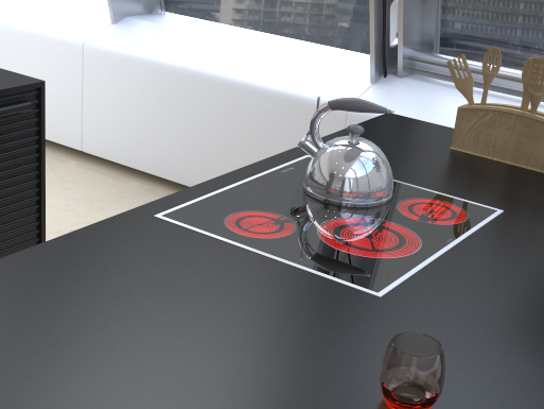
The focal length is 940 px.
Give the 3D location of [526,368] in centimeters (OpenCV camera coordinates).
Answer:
(43, 27, 158)

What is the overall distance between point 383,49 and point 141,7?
156cm

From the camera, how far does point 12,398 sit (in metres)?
1.35

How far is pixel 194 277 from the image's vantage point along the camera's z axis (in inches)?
70.5

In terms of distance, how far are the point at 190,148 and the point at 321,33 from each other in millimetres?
835

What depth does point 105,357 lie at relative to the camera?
1486mm

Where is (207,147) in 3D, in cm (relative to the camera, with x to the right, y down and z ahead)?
(-31, -27, 446)

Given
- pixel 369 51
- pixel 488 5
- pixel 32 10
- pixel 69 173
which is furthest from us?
pixel 32 10

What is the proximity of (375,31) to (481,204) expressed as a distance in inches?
71.8

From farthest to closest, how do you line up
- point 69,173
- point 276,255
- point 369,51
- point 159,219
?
point 69,173, point 369,51, point 159,219, point 276,255

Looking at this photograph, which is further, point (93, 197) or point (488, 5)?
point (93, 197)

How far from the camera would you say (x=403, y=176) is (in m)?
2.47

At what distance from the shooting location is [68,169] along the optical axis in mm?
4825

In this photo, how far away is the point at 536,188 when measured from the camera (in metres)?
2.47

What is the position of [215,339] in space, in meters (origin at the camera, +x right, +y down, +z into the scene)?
(-0.09, 0.23, 1.57)

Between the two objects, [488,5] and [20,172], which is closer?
[20,172]

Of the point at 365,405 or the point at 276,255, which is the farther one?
the point at 276,255

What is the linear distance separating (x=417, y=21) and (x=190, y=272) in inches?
102

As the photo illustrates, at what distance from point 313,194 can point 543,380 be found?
86 centimetres

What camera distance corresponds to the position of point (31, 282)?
171 centimetres

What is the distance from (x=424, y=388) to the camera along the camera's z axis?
1.38 m

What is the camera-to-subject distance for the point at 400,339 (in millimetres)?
1441

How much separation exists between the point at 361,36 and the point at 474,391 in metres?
3.11
